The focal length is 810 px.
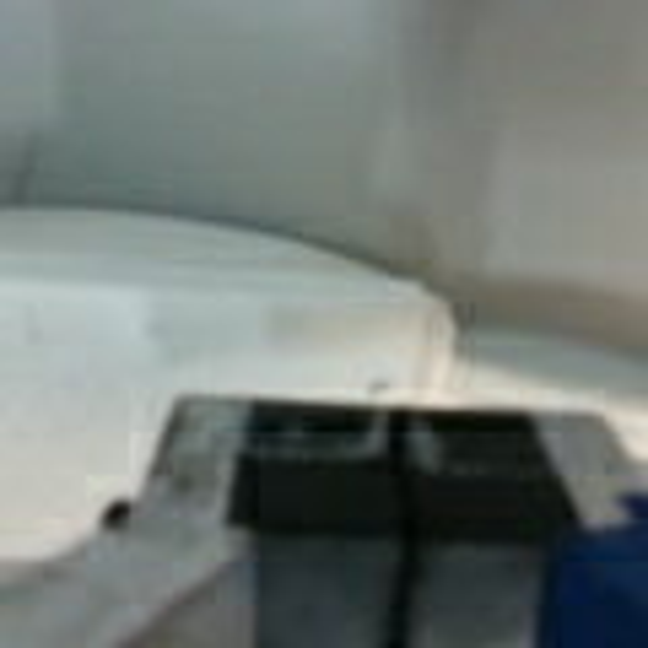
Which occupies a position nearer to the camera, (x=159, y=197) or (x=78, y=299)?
(x=78, y=299)

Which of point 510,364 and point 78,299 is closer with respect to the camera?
point 78,299

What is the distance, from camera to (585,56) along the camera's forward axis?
77 mm

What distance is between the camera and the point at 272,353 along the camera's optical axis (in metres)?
0.068

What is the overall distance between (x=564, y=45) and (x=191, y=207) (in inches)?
1.59

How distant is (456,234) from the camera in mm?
87

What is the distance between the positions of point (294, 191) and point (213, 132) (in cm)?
1.0

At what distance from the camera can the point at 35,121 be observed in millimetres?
84

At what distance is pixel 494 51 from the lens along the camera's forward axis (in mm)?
77

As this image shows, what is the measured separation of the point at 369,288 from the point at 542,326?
3.0 centimetres

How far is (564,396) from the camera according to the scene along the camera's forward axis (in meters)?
0.086

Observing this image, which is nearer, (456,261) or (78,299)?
(78,299)

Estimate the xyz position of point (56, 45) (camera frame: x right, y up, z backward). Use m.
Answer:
(-0.028, 0.029, -0.079)

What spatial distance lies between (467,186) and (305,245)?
0.059ft

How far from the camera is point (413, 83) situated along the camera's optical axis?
0.259 feet

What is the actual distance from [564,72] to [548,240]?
1.7 cm

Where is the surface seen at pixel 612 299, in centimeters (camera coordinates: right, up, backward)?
(2.9, 0.5, -9.0)

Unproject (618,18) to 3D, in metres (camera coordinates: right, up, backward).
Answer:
(0.024, 0.030, -0.075)

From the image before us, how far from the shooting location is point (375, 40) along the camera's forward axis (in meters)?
0.077

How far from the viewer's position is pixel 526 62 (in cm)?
7.7
